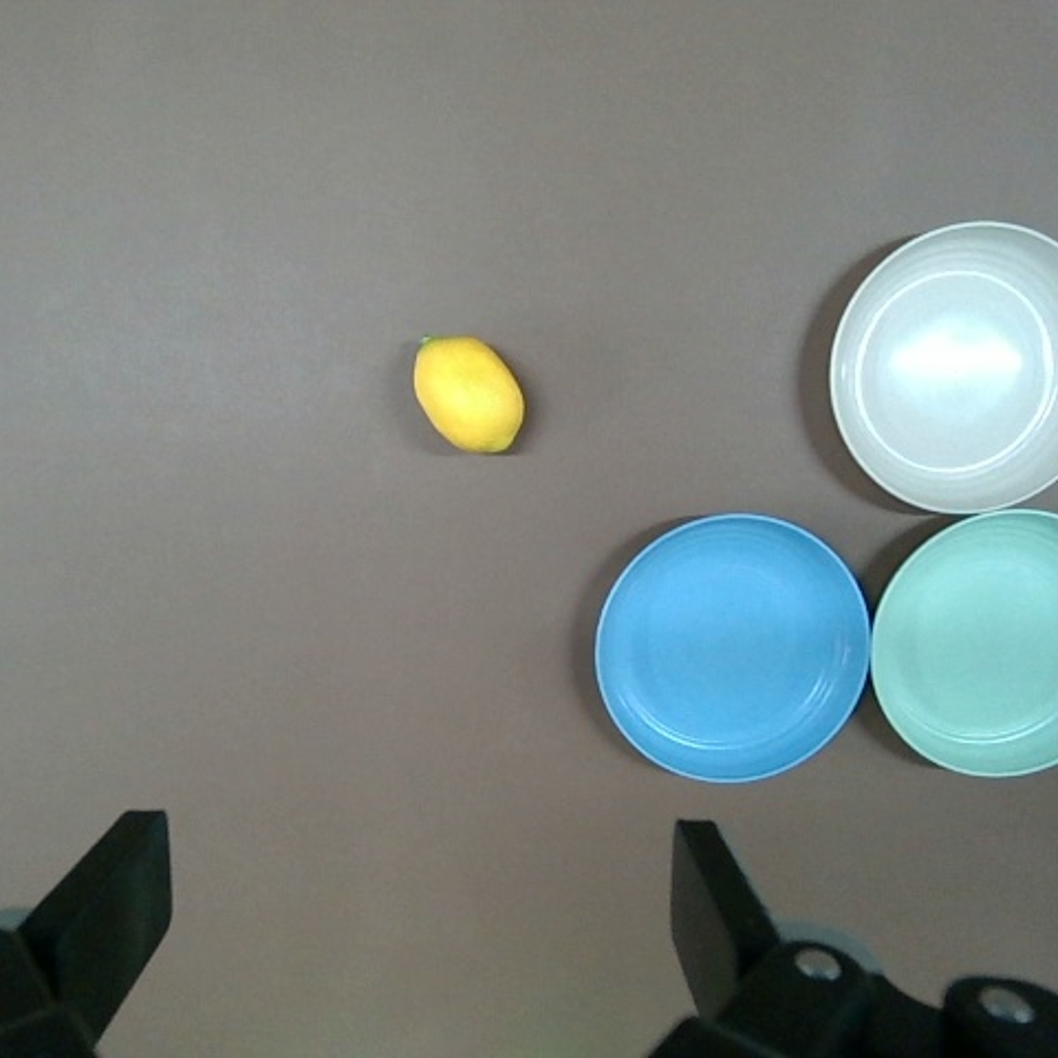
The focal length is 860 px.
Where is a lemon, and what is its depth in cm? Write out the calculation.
Position in the image: (466, 386)
Edge pixels: (468, 338), (468, 450)
Span in pixels = 450 - 338 = 112 px
Physical span ≈ 7.3 cm
Depth = focal length * physical span / span in pixels = 860 * 7.3 / 112 = 56.1 cm
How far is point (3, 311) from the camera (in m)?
0.609
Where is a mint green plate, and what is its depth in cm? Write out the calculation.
Position in the image: (1010, 622)
Edge pixels: (1009, 512), (1009, 774)
Span in pixels = 774 - 512 = 262 px
Physical span ≈ 19.5 cm
Depth = focal length * physical span / span in pixels = 860 * 19.5 / 262 = 64.0 cm
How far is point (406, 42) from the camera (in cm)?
58.2
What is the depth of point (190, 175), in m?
0.595
